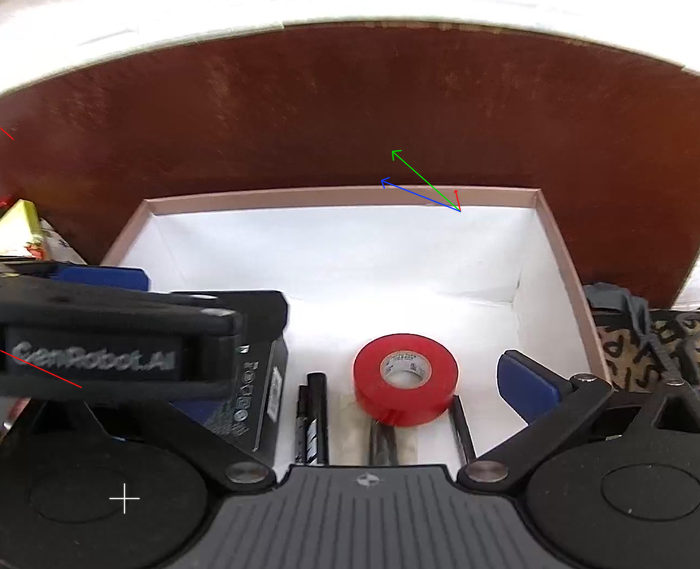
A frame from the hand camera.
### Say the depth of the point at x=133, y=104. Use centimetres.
25.5

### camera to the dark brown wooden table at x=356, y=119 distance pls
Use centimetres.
25.3

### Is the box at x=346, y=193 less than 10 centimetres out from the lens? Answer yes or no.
No.

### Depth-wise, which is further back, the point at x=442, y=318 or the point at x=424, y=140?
point at x=442, y=318

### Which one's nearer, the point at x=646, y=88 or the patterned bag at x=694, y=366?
point at x=646, y=88

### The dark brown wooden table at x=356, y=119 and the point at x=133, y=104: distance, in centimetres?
17.1

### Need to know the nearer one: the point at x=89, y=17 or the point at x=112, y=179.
point at x=89, y=17

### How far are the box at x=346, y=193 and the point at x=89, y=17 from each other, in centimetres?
26.1

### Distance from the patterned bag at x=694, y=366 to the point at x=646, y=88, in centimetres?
21.9

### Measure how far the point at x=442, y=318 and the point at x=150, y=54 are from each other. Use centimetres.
30.8

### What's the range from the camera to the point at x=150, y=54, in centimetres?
22.8

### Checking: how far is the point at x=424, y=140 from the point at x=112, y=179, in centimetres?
26.0

